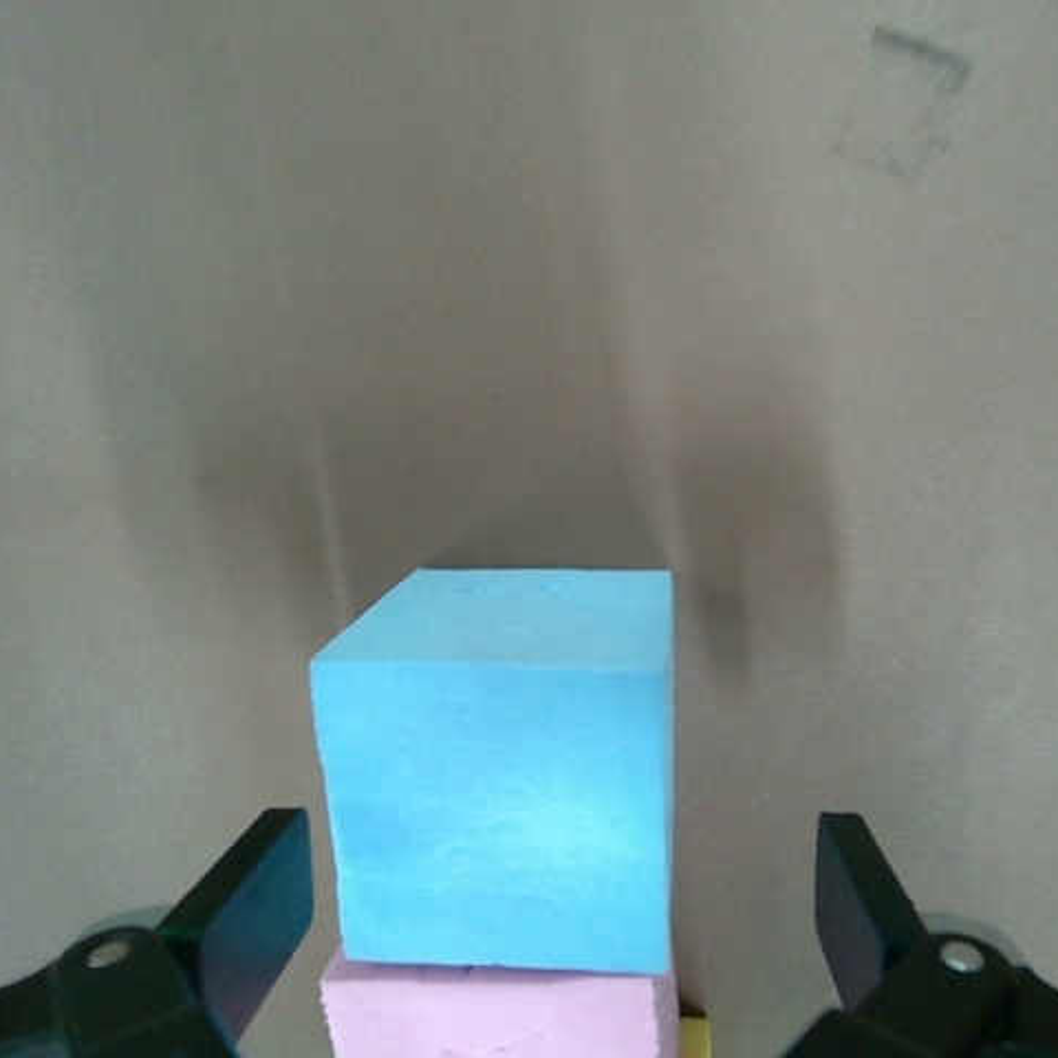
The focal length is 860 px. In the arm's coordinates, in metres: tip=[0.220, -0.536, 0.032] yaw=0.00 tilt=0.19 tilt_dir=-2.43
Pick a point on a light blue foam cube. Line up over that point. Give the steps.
Light blue foam cube: pixel (501, 794)
Going straight down, the gripper lands at: (563, 861)
Error right in the image ≈ -0.006 m
Error up in the image ≈ 0.022 m
Image right, in the arm's axes = (cos(yaw), sin(yaw)) = (cos(0.00), sin(0.00)) = (1.000, 0.000)
Image up, in the arm's axes = (-sin(yaw), cos(yaw)) = (0.000, 1.000)
Move = error right × image right + error up × image up = -0.006 × (1.000, 0.000) + 0.022 × (0.000, 1.000) = (-0.006, 0.022) m
Goal = tip + move = (0.220, -0.536) + (-0.006, 0.022) = (0.214, -0.514) m
Length of the move = √((-0.006)² + 0.022²) = 0.023 m
Lined up before the move (within 0.02 m)? 0.023 ≥ 0.02, so no
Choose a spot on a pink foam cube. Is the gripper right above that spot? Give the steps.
Pink foam cube: pixel (501, 1021)
Going straight down, the gripper lands at: (563, 861)
Error right in the image ≈ -0.009 m
Error up in the image ≈ -0.024 m
Image right, in the arm's axes = (cos(yaw), sin(yaw)) = (cos(0.00), sin(0.00)) = (1.000, 0.000)
Image up, in the arm's axes = (-sin(yaw), cos(yaw)) = (0.000, 1.000)
Move = error right × image right + error up × image up = -0.009 × (1.000, 0.000) + (-0.024) × (0.000, 1.000) = (-0.009, -0.024) m
Goal = tip + move = (0.220, -0.536) + (-0.009, -0.024) = (0.211, -0.560) m
Length of the move = √((-0.009)² + (-0.024)²) = 0.026 m
Lined up (within 0.02 m)? 0.026 ≥ 0.02, so no
